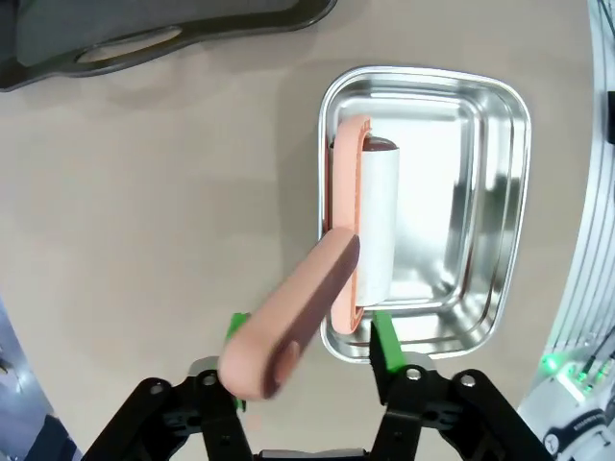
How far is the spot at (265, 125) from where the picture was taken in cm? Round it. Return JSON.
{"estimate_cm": 23}
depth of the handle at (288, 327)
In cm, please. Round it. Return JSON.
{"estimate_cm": 12}
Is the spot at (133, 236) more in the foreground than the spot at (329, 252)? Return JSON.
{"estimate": false}
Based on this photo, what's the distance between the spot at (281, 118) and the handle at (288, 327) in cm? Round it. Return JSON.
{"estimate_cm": 15}
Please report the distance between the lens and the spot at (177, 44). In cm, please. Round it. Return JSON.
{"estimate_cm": 18}
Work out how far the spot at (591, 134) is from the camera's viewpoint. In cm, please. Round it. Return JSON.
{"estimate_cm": 22}
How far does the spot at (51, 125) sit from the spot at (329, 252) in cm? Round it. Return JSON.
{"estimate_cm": 24}
